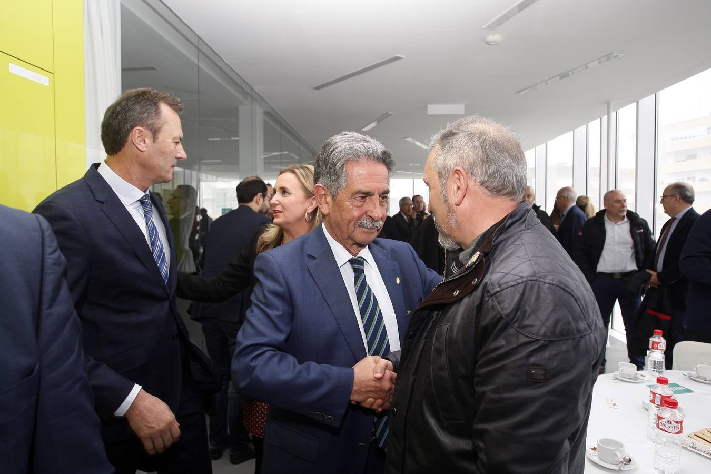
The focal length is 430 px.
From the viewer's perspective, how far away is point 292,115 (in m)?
8.22

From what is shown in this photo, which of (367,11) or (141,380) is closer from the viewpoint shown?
(141,380)

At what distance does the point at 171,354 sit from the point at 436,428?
1208 mm

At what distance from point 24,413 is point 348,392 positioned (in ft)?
2.47

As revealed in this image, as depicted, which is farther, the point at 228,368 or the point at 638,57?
the point at 638,57

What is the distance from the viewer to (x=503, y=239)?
1.04 m

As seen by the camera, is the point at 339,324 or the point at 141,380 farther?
the point at 141,380

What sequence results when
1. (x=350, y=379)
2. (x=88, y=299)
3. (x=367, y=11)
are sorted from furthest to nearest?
(x=367, y=11), (x=88, y=299), (x=350, y=379)

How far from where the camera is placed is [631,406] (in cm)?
195

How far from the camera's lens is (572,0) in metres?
3.79

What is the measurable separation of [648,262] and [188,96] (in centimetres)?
520

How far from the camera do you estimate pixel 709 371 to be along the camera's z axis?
2232mm

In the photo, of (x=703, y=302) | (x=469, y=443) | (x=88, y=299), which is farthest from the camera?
(x=703, y=302)

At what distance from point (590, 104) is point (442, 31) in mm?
4589

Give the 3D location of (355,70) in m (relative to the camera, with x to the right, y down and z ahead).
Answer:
(0.00, -2.17, 5.56)

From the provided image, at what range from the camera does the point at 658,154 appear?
6844 mm

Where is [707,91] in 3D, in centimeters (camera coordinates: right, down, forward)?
(462, -191, 562)

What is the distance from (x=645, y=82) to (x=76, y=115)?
287 inches

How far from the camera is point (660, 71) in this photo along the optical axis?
19.0 feet

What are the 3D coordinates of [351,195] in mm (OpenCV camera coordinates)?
(-13, -139, 1438)

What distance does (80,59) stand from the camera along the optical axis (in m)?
1.99

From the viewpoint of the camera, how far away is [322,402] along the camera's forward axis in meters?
1.22

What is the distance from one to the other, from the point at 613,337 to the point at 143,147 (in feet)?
22.8
